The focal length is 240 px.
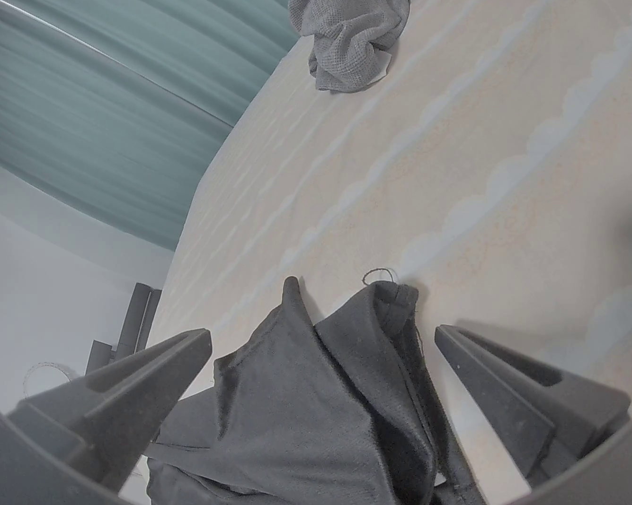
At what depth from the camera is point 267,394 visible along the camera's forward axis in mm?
172

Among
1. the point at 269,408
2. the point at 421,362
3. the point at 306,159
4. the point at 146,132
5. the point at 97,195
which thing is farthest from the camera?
the point at 97,195

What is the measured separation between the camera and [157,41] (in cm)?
93.2

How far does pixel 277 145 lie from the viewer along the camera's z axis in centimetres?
38.1

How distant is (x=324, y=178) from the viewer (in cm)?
22.3

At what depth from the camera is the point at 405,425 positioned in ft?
0.290

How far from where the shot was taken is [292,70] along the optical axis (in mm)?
580

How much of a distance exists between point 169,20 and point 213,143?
86.9 cm

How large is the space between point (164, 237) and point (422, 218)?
9.170 ft

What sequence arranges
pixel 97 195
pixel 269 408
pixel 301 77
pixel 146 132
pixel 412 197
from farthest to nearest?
pixel 97 195
pixel 146 132
pixel 301 77
pixel 269 408
pixel 412 197

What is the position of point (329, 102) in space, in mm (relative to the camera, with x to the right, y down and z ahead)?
(18, -192, 278)

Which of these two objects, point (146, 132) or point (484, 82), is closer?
point (484, 82)

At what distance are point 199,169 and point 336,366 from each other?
199.5 centimetres

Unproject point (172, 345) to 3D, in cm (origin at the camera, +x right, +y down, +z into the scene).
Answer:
(-4.9, 3.3, 7.6)

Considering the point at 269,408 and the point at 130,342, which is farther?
the point at 130,342

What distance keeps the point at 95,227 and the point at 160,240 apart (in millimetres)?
691

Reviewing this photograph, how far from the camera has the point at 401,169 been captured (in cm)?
15.1

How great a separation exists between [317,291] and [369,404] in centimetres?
8.6

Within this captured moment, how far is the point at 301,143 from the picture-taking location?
29.8cm

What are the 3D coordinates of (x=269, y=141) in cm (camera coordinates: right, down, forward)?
(-9.1, -21.2, 43.5)

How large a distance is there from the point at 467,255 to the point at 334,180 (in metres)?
0.134

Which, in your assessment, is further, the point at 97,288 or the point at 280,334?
the point at 97,288

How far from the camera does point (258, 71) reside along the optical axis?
1.186 metres
